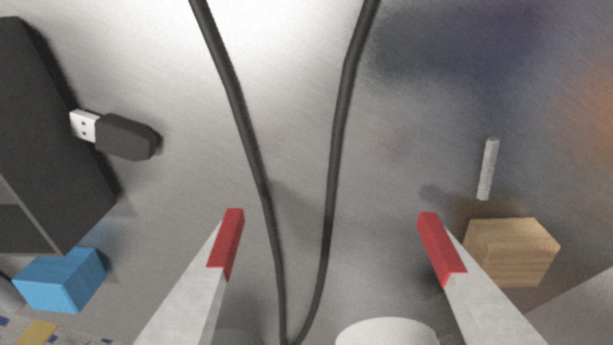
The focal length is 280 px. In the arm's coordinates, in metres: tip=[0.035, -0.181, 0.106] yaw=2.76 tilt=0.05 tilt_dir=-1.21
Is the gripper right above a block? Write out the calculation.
Block: at (510, 249)
Going straight down, the gripper lands at: (329, 180)
Gap right in the picture ~ 0.090 m
Gap up in the picture ~ -0.024 m
Picture right, in the arm's axes = (cos(yaw), sin(yaw)) = (cos(2.76), sin(2.76)) = (-0.928, 0.372)
Picture up, in the arm's axes = (-sin(yaw), cos(yaw)) = (-0.372, -0.928)
Move = gap right * picture right + gap up * picture up = 0.090 * (-0.928, 0.372) + (-0.024) * (-0.372, -0.928) = (-0.075, 0.056) m
Goal = tip + move = (0.035, -0.181) + (-0.075, 0.056) = (-0.040, -0.125) m
Length of the move = sqrt((-0.075)**2 + 0.056**2) = 0.094 m
Lined up (within 0.02 m)? 0.094 >= 0.02, so no
